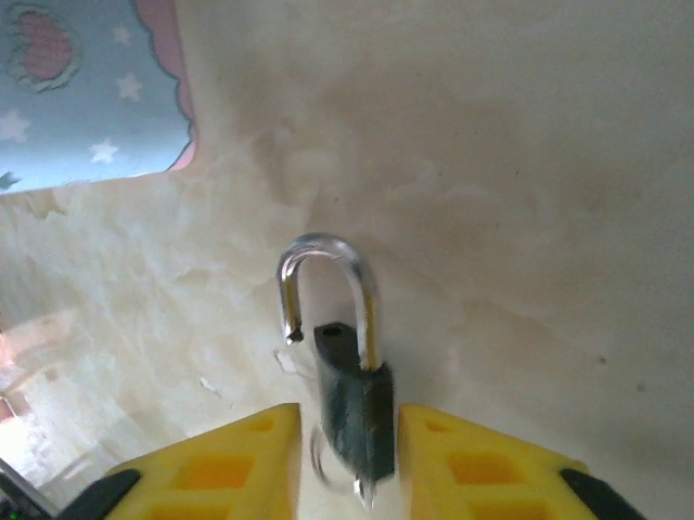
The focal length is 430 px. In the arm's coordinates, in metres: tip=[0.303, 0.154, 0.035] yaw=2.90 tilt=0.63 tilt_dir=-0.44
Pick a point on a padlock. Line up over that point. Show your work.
Padlock: pixel (360, 406)
Where the gripper would land: (360, 415)
Offset right in the picture ≈ 0.000 m
Offset up in the picture ≈ 0.002 m
Picture right, in the arm's axes = (cos(yaw), sin(yaw)) = (cos(2.90), sin(2.90)) = (-0.971, 0.239)
Picture up, in the arm's axes = (-sin(yaw), cos(yaw)) = (-0.239, -0.971)
Move = offset right * picture right + offset up * picture up = 0.000 * (-0.971, 0.239) + 0.002 * (-0.239, -0.971) = (0.000, -0.002) m
Goal = tip + move = (0.303, 0.154) + (0.000, -0.002) = (0.303, 0.152) m
Distance to move = sqrt(0.000^2 + (-0.002)^2) = 0.002 m
Lined up before the move (within 0.02 m)? 0.002 < 0.02, so yes
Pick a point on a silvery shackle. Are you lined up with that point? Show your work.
Silvery shackle: pixel (321, 245)
Where the gripper would land: (360, 415)
Offset right in the picture ≈ -0.019 m
Offset up in the picture ≈ 0.034 m
Picture right, in the arm's axes = (cos(yaw), sin(yaw)) = (cos(2.90), sin(2.90)) = (-0.971, 0.239)
Picture up, in the arm's axes = (-sin(yaw), cos(yaw)) = (-0.239, -0.971)
Move = offset right * picture right + offset up * picture up = -0.019 * (-0.971, 0.239) + 0.034 * (-0.239, -0.971) = (0.010, -0.038) m
Goal = tip + move = (0.303, 0.154) + (0.010, -0.038) = (0.313, 0.116) m
Distance to move = sqrt(0.010^2 + (-0.038)^2) = 0.039 m
Lined up (within 0.02 m)? 0.039 >= 0.02, so no
